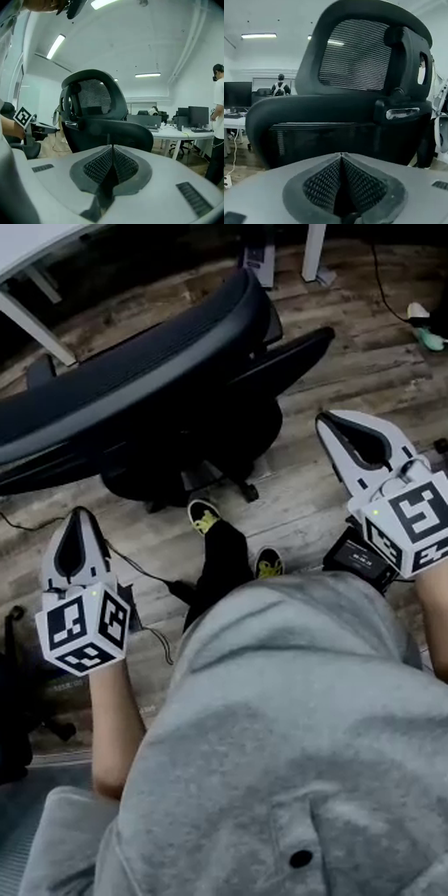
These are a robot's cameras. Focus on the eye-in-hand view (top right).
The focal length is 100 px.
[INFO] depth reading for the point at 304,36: 3.24m.
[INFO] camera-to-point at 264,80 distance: 3.83m.
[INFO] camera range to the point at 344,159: 0.10m.
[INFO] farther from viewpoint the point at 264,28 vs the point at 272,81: The point at 272,81.
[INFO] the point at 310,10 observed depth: 2.08m.
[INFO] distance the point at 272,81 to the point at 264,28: 2.17m.
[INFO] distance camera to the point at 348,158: 0.10m.
